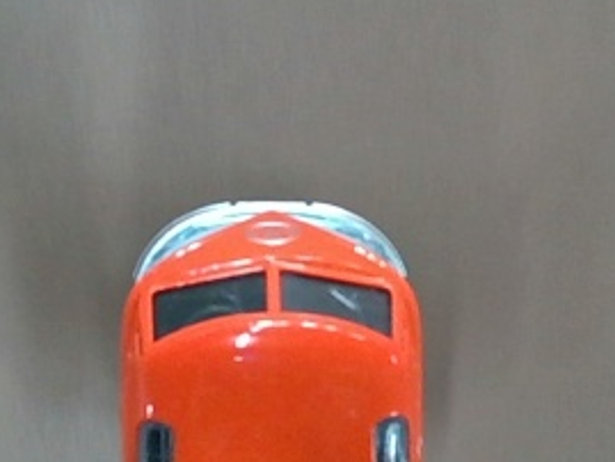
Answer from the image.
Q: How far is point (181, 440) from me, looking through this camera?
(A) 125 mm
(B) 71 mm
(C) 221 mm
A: A
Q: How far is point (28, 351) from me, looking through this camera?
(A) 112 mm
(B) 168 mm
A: B
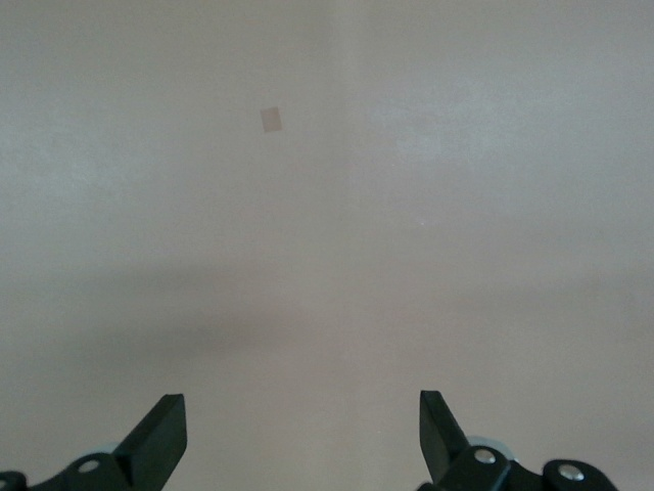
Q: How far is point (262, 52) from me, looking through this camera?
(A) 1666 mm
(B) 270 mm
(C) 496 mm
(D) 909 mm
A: C
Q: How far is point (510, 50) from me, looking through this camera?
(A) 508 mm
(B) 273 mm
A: A
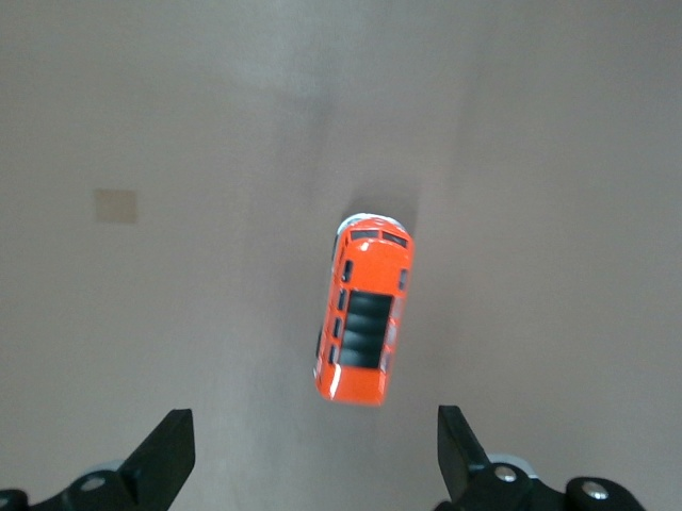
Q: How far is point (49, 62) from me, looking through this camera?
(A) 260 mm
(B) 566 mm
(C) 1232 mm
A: A
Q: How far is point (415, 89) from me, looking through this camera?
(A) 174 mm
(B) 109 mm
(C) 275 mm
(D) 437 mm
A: C
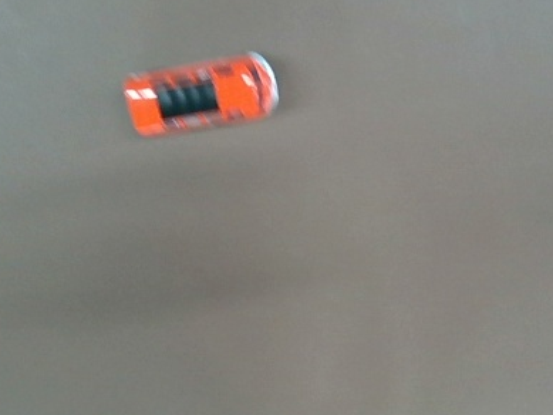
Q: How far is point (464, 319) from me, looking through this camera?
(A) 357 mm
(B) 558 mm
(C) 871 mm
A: B
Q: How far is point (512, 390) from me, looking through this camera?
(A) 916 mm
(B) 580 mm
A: B
